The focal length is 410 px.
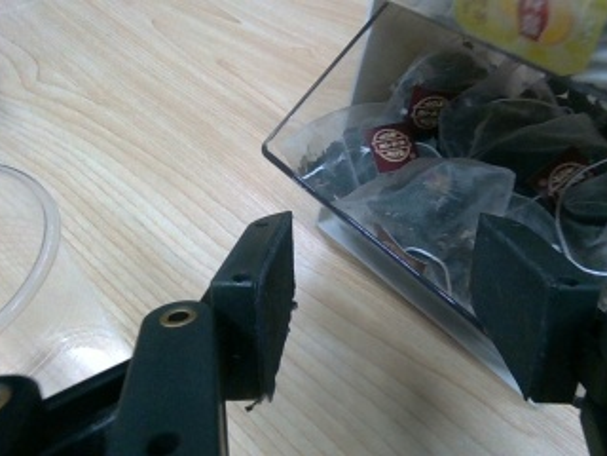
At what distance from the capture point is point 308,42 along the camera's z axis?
1.135 feet

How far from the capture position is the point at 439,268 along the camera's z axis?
11.4cm

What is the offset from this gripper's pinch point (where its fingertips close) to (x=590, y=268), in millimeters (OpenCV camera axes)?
(66, 6, 3)

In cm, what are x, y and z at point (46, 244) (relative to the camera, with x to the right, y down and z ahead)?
(-6.3, 0.4, 10.7)

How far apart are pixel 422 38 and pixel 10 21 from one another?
368 mm

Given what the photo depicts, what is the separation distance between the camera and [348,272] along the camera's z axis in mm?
207

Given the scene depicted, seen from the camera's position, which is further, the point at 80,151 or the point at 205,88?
the point at 205,88

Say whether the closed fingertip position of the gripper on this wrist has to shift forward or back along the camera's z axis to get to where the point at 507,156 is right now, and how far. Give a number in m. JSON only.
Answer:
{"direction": "forward", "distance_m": 0.025}

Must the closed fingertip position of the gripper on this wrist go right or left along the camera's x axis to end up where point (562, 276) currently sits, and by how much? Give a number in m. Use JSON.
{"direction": "right", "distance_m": 0.026}

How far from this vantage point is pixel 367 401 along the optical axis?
0.169 meters

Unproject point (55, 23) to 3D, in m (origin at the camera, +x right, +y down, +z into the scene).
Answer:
(-0.207, -0.172, 0.365)

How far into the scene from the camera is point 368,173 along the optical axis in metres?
0.150

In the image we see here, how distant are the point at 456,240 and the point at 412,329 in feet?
0.250

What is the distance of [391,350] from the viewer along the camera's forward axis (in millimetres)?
182

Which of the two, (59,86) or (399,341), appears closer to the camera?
(399,341)

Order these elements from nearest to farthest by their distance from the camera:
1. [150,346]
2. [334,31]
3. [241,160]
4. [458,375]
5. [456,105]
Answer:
[150,346] → [456,105] → [458,375] → [241,160] → [334,31]

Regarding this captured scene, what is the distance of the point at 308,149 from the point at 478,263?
3.18 inches

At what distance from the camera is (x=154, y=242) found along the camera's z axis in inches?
8.77

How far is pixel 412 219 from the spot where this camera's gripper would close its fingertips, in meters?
0.028

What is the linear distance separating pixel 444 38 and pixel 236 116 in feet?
0.532

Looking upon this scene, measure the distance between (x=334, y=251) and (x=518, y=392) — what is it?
0.349 feet

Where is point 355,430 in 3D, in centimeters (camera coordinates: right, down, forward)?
(2.1, 8.1, 16.3)

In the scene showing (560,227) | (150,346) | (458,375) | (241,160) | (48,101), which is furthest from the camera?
(48,101)

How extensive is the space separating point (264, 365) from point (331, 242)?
5.71 inches

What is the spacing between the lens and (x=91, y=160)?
0.858 ft

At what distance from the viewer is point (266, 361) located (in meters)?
0.079

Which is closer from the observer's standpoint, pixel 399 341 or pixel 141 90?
pixel 399 341
